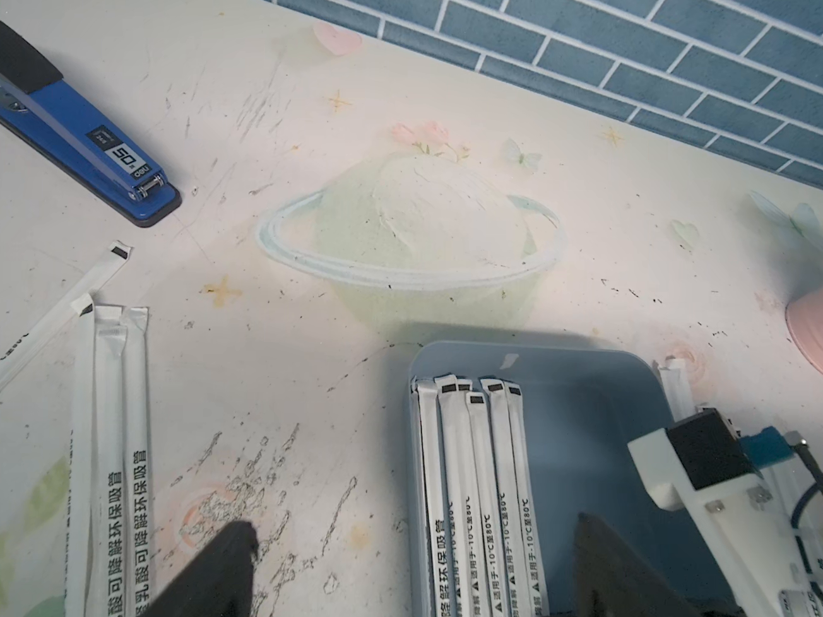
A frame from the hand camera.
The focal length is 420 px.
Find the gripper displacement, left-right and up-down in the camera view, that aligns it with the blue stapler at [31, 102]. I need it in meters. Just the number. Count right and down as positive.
[-0.239, -0.063]
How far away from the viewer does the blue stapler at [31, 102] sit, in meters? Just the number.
0.267
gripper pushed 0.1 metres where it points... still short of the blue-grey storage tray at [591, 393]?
yes
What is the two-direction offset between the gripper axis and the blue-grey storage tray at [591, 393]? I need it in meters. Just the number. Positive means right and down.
[0.137, 0.129]
